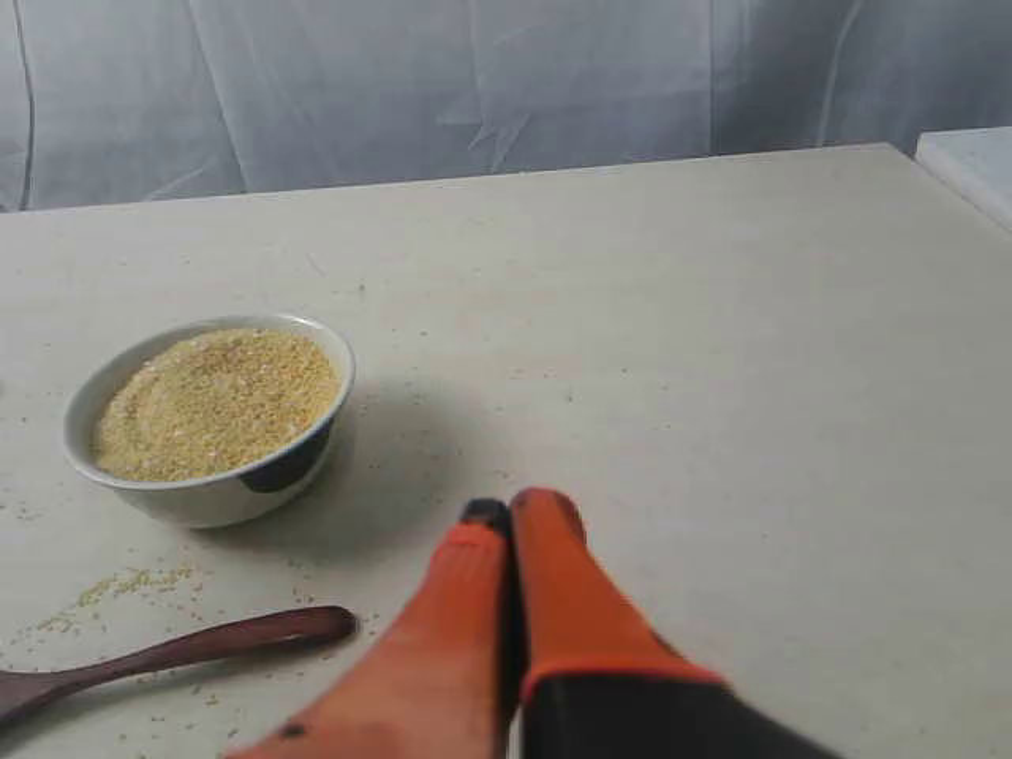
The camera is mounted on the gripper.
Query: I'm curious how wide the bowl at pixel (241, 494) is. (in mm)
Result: 118 mm
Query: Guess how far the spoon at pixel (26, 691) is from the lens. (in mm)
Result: 286 mm
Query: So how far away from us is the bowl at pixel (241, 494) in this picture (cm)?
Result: 31.7 cm
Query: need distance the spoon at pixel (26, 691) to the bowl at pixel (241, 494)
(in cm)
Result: 10.0 cm
